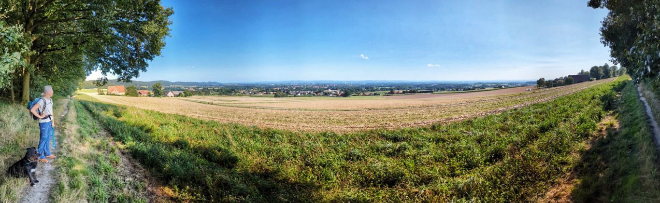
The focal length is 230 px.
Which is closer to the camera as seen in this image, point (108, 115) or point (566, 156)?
point (566, 156)

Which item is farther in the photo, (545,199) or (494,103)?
(494,103)

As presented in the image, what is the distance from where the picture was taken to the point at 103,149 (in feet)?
24.7

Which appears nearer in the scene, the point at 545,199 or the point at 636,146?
the point at 545,199

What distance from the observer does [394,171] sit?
6.51 meters

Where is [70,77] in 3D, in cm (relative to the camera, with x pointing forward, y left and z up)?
(1981, 2227, 207)

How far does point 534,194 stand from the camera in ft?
17.4

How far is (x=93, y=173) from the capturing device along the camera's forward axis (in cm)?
520

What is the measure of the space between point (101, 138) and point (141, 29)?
754 cm

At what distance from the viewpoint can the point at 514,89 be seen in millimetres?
61625

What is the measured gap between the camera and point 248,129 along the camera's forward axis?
13484 millimetres

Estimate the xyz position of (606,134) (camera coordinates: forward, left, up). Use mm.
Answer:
(8266, -9894, -1193)

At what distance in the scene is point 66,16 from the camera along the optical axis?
40.9 feet

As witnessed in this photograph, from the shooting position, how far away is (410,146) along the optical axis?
354 inches

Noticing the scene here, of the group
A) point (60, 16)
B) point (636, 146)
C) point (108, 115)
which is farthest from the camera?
point (108, 115)

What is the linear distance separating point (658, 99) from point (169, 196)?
22.9 m

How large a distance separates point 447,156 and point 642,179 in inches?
153

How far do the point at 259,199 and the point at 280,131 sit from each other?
7.46 m

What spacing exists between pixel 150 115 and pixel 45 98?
15.0m

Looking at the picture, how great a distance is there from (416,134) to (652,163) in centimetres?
691

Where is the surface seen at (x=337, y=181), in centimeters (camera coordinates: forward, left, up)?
(647, -21, -225)

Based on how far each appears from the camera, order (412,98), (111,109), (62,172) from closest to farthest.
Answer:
(62,172)
(111,109)
(412,98)

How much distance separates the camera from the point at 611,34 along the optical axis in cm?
2352
